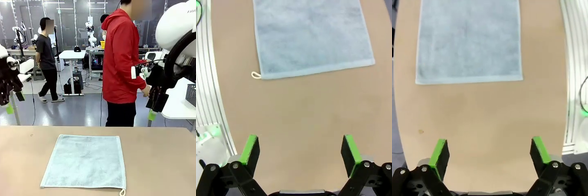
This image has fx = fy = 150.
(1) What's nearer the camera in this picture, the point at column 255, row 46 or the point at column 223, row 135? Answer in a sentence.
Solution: The point at column 255, row 46 is closer.
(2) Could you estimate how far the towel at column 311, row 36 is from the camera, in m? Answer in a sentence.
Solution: That's 0.398 metres.
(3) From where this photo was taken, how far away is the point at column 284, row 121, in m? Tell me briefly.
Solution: 0.436 metres from the camera.
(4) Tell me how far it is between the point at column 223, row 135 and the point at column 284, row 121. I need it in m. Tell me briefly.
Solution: Estimated: 0.337 metres.
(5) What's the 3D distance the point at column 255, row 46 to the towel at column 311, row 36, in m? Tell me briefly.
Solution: Roughly 0.165 metres in a straight line.
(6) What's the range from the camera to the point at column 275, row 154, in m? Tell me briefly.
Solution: Close to 0.453 metres.
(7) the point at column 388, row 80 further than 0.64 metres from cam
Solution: No.
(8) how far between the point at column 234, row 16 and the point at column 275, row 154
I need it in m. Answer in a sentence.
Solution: They're about 0.460 metres apart.
